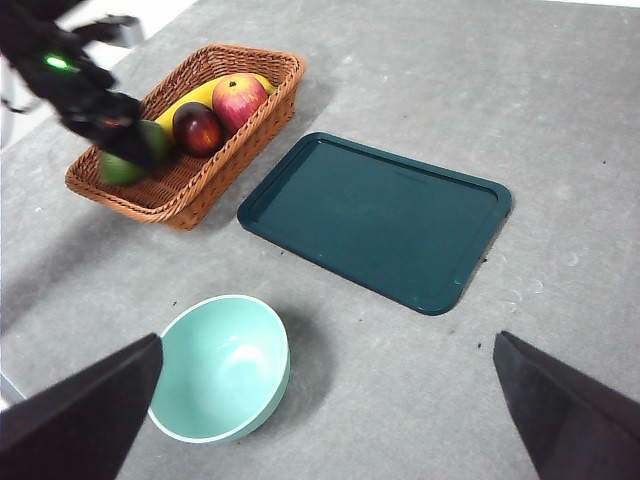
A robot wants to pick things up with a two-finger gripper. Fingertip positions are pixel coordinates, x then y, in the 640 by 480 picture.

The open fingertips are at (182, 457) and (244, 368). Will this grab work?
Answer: Yes

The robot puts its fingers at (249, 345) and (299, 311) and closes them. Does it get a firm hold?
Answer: Yes

